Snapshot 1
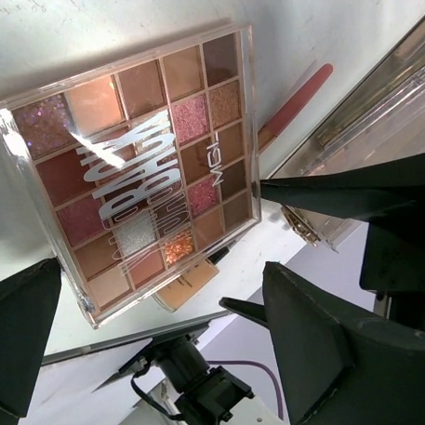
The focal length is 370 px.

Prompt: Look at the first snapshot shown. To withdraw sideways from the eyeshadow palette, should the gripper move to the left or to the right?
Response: right

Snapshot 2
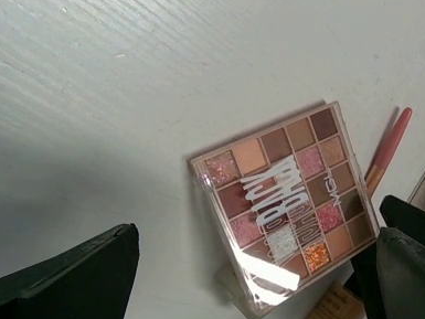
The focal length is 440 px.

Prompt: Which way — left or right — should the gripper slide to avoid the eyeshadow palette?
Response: left

